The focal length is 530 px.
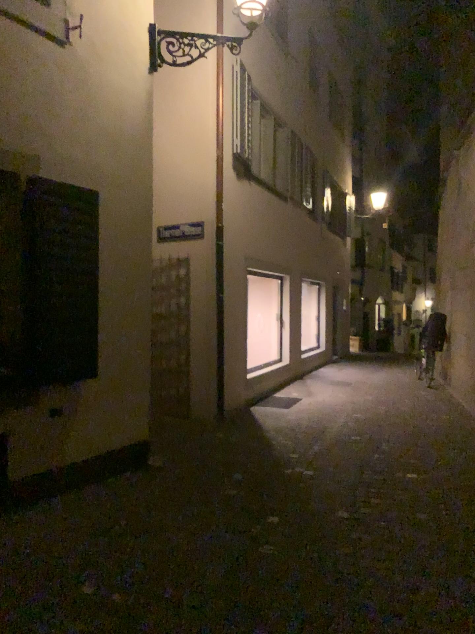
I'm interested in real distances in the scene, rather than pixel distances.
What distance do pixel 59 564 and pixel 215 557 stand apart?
919 millimetres

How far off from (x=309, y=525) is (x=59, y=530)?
5.53 feet

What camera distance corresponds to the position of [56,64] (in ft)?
13.3

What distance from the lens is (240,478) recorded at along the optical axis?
4609 millimetres

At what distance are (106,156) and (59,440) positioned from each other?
7.85 ft

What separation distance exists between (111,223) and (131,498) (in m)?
2.29

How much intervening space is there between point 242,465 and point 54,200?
283cm

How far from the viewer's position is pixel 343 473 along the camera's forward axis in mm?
4793

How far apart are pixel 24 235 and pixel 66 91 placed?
120 cm

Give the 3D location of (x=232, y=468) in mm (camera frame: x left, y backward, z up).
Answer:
(36, -4832, -1437)

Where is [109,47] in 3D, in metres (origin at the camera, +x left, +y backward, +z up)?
(1.10, -4.59, 2.27)

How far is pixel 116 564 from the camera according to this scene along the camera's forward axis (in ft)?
10.2

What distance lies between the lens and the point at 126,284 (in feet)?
15.8

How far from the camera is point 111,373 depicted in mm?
4672

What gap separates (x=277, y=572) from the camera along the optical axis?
3086 mm

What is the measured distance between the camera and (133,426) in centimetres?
492

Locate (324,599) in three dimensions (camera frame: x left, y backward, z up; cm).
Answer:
(-46, -279, -152)

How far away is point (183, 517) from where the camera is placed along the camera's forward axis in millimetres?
3791
